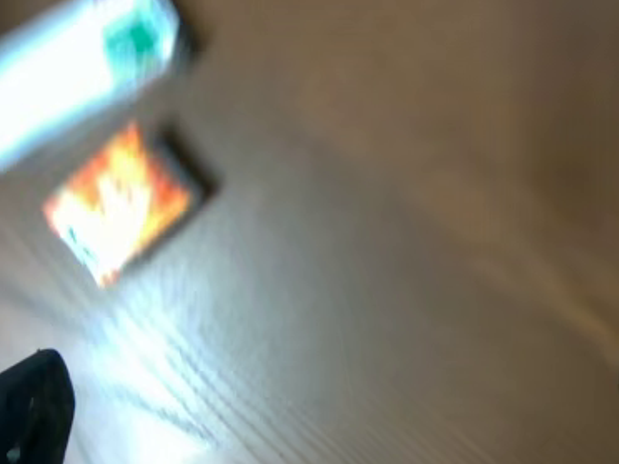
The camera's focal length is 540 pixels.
Input: My fingers vs the red packet: how far apart, left to right?
Output: 11.1 centimetres left
